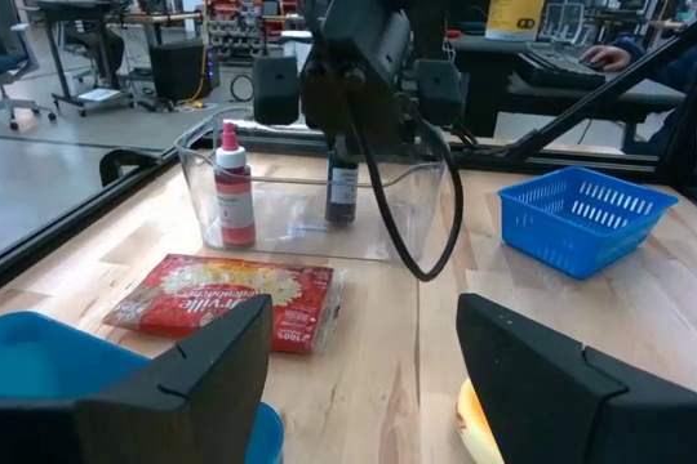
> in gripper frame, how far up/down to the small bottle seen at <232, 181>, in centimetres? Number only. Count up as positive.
-3
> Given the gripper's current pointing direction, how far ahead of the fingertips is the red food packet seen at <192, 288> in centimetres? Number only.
20
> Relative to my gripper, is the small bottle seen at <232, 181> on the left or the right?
left
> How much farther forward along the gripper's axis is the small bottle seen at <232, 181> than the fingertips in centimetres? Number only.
28
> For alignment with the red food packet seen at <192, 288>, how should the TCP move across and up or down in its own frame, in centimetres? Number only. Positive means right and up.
-12, -10
